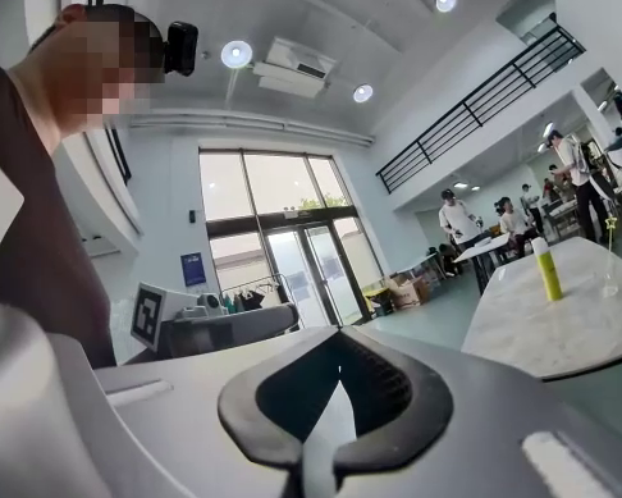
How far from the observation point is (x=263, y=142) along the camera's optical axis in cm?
399.0

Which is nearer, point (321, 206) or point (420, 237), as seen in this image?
point (321, 206)

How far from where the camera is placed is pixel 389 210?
16.839 ft

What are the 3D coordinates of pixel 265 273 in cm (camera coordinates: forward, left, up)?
(340.6, 79.5, -42.6)

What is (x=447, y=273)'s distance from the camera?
4332 mm

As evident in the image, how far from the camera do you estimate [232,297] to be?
2787mm

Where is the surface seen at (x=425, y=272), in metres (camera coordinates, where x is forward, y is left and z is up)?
(4.124, -2.699, -0.592)

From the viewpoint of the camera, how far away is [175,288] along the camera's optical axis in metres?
2.464

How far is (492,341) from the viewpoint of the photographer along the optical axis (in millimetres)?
454

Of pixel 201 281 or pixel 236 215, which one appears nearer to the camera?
pixel 201 281

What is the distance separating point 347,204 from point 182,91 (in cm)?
469.4

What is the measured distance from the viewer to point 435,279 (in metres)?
4.103

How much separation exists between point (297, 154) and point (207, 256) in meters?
3.384

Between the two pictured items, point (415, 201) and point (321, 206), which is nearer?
point (321, 206)

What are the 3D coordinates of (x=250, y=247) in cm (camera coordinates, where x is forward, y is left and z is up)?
(343.8, 107.9, 1.6)

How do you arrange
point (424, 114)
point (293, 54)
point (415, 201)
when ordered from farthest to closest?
point (415, 201) > point (424, 114) > point (293, 54)

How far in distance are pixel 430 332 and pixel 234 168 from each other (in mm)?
4521

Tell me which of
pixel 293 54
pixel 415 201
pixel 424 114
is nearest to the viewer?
pixel 293 54

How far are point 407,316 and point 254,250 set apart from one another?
9.868 feet

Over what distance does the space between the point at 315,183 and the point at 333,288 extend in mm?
2535

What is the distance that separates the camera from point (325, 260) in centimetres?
404.1

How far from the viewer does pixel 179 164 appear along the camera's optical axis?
3.006 m

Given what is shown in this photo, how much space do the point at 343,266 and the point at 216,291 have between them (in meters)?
2.530
